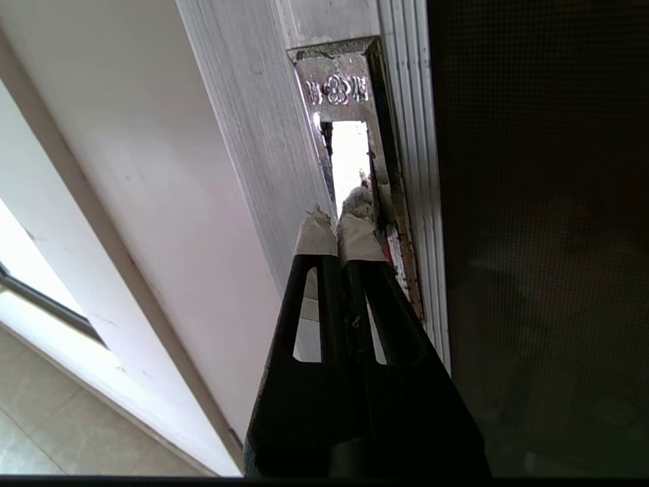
Question: How far is point (145, 178) from me, looking through this camera?
[A] 32.8 centimetres
[B] 56.8 centimetres
Answer: B

Question: Find the depth of point (122, 113).
[A] 50.8 centimetres
[B] 74.3 centimetres
Answer: A

Question: What distance is point (167, 242) from the camera at?
[A] 65.8 centimetres
[B] 97.1 centimetres
[C] 44.6 centimetres
[D] 30.2 centimetres
Answer: A

